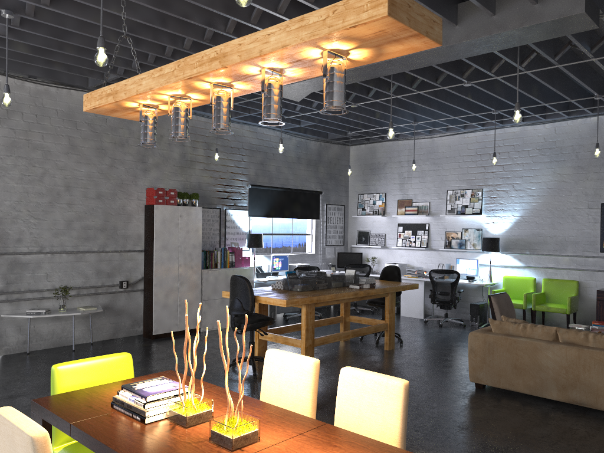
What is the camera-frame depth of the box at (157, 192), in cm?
807.5
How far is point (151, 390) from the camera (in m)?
2.63
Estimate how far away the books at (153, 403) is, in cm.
264.7
